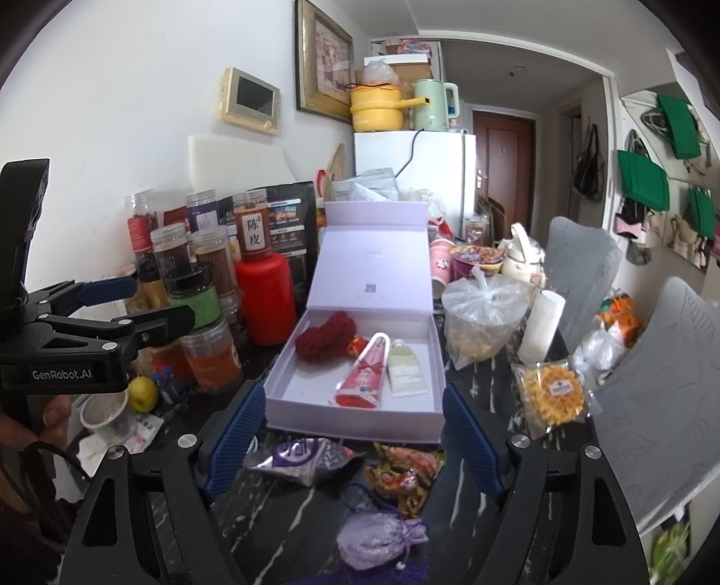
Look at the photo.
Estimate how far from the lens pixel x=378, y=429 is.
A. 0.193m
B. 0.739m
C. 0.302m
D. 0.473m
C
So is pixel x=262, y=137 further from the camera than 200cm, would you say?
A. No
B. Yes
A
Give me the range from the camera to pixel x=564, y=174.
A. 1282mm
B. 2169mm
B
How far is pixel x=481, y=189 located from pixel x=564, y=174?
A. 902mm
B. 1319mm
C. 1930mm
B
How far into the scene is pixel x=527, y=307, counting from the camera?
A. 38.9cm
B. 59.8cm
A
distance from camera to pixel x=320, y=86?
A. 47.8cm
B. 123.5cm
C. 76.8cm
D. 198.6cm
C
